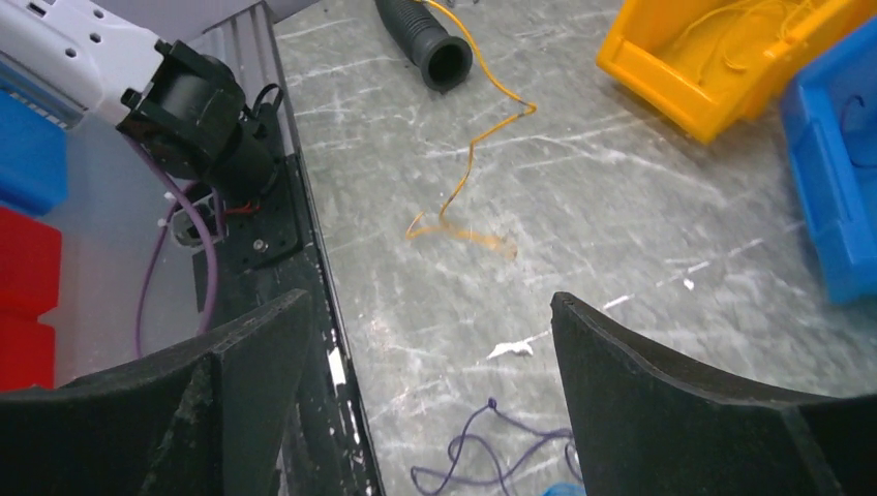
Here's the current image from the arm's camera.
### How much space is there between your fingertips and the yellow bin located at (707, 56)? No need to be exact. Don't use digits.
thirty-eight centimetres

### State whether the blue bin located at (829, 98) appears left or right of the gripper.
right

### In a straight line, how far is the black corrugated hose located at (436, 51) from the fingertips? No need to be exact. Don't use digits.
thirty-three centimetres

### Robot, how far forward along the gripper's axis is the blue bin located at (829, 98) from your fingertips? No need to be exact. Don't use digits.
nineteen centimetres

